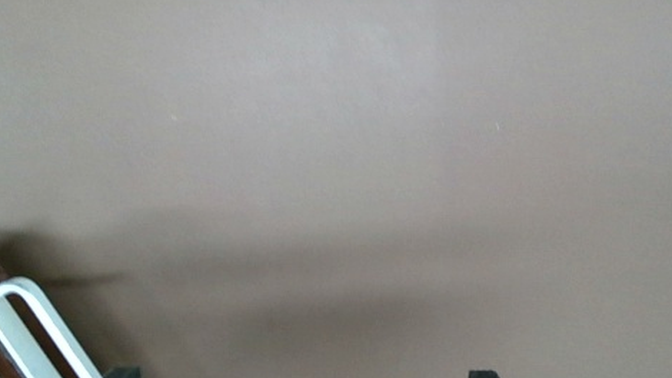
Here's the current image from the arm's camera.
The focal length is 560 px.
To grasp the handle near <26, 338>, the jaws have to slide left.
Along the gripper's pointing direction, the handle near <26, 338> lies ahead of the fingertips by 24.5 centimetres.
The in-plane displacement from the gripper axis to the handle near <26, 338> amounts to 22.8 centimetres to the left and 11.7 centimetres down.
